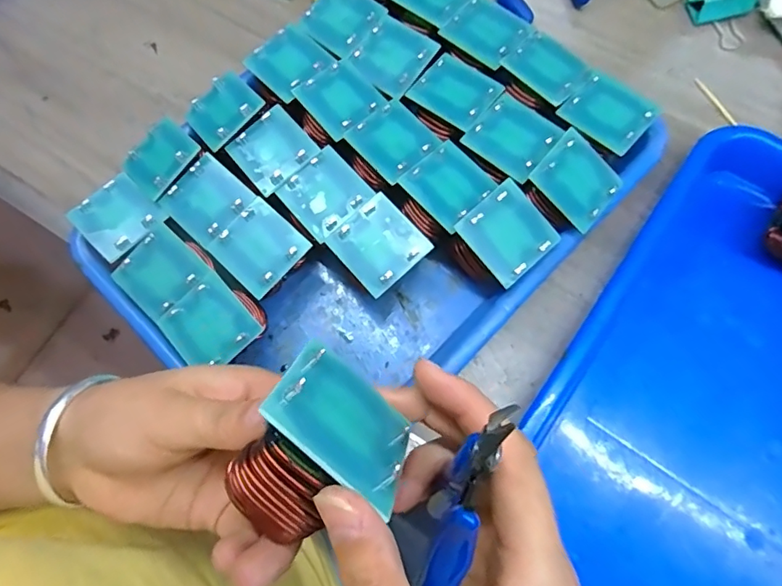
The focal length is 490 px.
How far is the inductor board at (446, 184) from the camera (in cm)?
30.2
